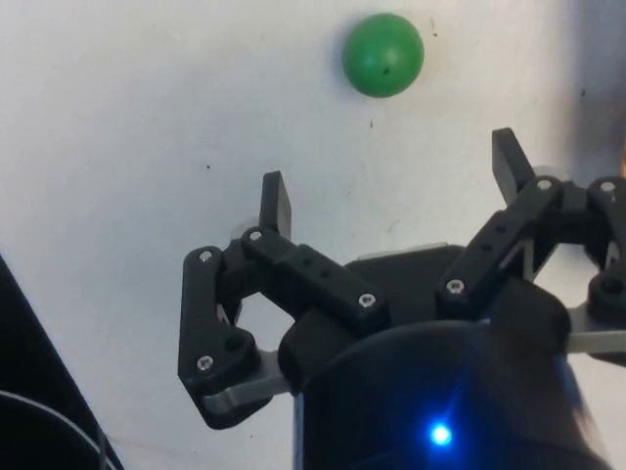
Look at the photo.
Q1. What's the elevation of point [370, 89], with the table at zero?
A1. ~3.8 centimetres.

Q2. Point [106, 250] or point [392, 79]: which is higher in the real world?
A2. Point [392, 79].

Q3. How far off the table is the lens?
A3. ~33.9 centimetres.

